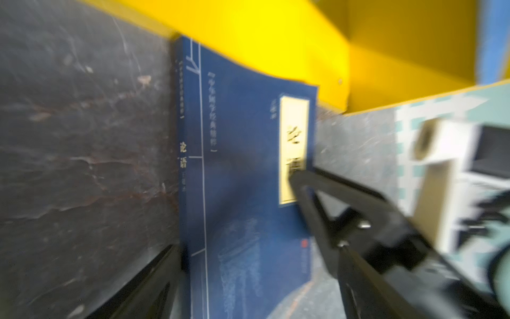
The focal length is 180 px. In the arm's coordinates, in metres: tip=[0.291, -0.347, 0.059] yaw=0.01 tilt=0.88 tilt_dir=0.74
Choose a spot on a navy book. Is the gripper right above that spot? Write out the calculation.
Navy book: at (247, 116)
Going straight down, the gripper lands at: (219, 237)
Gap right in the picture ~ 0.021 m
Gap up in the picture ~ 0.081 m
Picture right, in the arm's axes = (cos(yaw), sin(yaw)) = (cos(0.01), sin(0.01)) = (1.000, 0.010)
Picture up, in the arm's axes = (-sin(yaw), cos(yaw)) = (-0.010, 1.000)
Move = gap right * picture right + gap up * picture up = 0.021 * (1.000, 0.010) + 0.081 * (-0.010, 1.000) = (0.020, 0.081) m
New position = tip + move = (0.291, -0.347) + (0.020, 0.081) = (0.311, -0.266) m
Length of the move = sqrt(0.020**2 + 0.081**2) = 0.083 m
Lined up (within 0.02 m)? 0.083 >= 0.02, so no
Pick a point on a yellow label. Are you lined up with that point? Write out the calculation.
Yellow label: at (294, 106)
Going straight down, the gripper lands at: (219, 237)
Gap right in the picture ~ 0.074 m
Gap up in the picture ~ 0.098 m
Picture right, in the arm's axes = (cos(yaw), sin(yaw)) = (cos(0.01), sin(0.01)) = (1.000, 0.010)
Picture up, in the arm's axes = (-sin(yaw), cos(yaw)) = (-0.010, 1.000)
Move = gap right * picture right + gap up * picture up = 0.074 * (1.000, 0.010) + 0.098 * (-0.010, 1.000) = (0.073, 0.099) m
New position = tip + move = (0.291, -0.347) + (0.073, 0.099) = (0.364, -0.248) m
Length of the move = sqrt(0.073**2 + 0.099**2) = 0.123 m
Lined up (within 0.02 m)? 0.123 >= 0.02, so no
